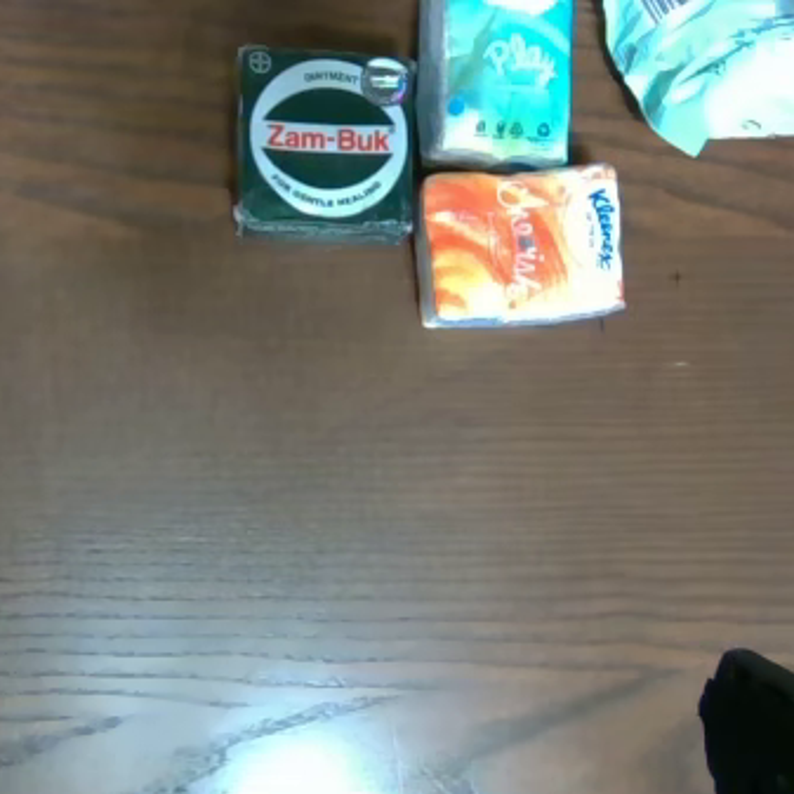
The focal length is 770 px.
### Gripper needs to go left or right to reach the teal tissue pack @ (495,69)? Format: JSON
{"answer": "right"}

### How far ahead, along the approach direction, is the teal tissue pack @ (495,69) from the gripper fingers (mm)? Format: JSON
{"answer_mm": 225}

